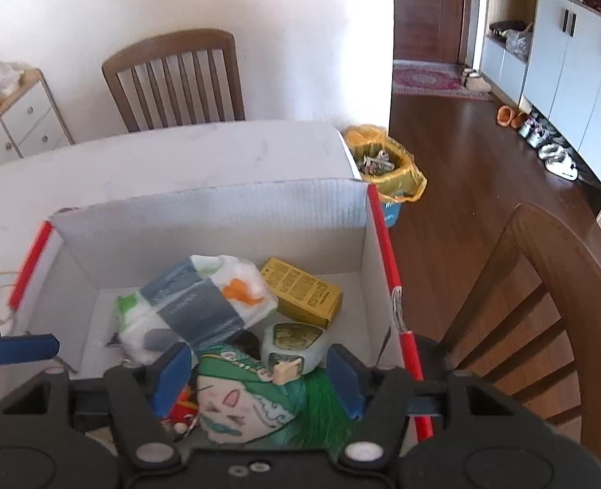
Operator: what depth is the spot at pixel [350, 99] at
Robot: 123.7 centimetres
Operator: what depth is the spot at pixel [468, 166] at
Robot: 170.2 centimetres
Operator: what depth is the cardboard box @ [221, 210] at
Robot: 27.3 centimetres
Operator: what depth is the green-haired doll @ [250, 405] at
Robot: 19.4 centimetres
Operator: what depth is the correction tape @ [292, 345] at
Robot: 23.2 centimetres
Operator: what depth is the spot at pixel [378, 222] at
Robot: 23.4 centimetres
Operator: Checking: how far is the green-haired doll @ [250, 405] from the cardboard box @ [221, 210]?
Robot: 15.0 centimetres
